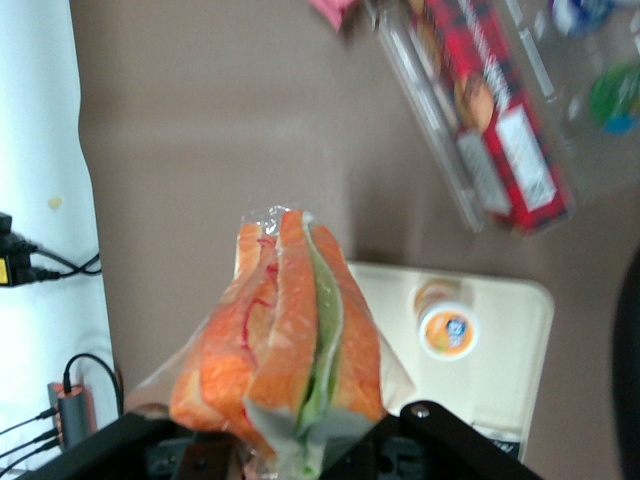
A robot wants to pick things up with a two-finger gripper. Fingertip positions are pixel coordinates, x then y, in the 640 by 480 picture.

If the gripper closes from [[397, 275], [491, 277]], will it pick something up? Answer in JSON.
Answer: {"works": false, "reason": "misses"}

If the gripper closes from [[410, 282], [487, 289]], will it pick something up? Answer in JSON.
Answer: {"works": false, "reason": "slips"}

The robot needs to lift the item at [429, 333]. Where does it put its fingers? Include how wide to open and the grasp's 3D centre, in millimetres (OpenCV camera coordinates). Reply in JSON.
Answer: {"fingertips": [[406, 332], [481, 305]], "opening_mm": 77, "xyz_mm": [118, 78, 380]}

